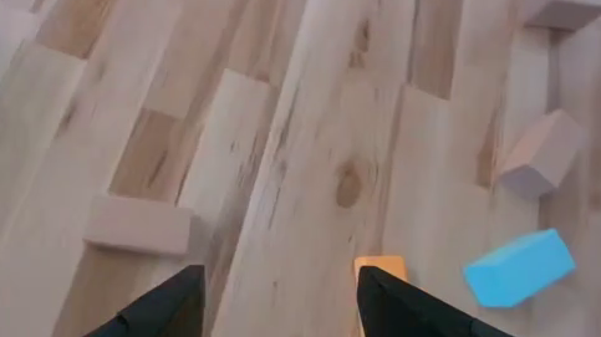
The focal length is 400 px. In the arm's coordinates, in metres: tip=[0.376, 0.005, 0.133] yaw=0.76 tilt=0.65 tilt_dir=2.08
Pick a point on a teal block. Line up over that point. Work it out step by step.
Teal block: pixel (531, 261)
Where the gripper would land: (226, 313)
Offset right in the image ~ 0.197 m
Offset up in the image ~ 0.031 m
Image right, in the arm's axes = (cos(yaw), sin(yaw)) = (cos(0.76), sin(0.76)) = (0.725, 0.689)
Image up, in the arm's axes = (-sin(yaw), cos(yaw)) = (-0.689, 0.725)
Move = offset right * image right + offset up * image up = 0.197 * (0.725, 0.689) + 0.031 * (-0.689, 0.725) = (0.121, 0.158) m
Target = tip + move = (0.376, 0.005) + (0.121, 0.158) = (0.497, 0.163) m
Length of the move = sqrt(0.121**2 + 0.158**2) = 0.199 m
Lined up to begin with (within 0.02 m)? 0.199 >= 0.02, so no
